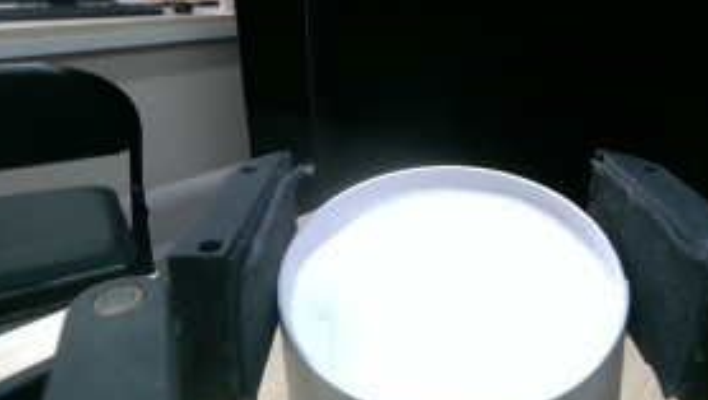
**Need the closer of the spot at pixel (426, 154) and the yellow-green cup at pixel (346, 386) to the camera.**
not visible

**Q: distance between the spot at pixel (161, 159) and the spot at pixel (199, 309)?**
168.5 cm

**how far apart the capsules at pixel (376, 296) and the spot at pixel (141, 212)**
not in the image

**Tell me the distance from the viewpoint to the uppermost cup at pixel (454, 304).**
8.3 cm

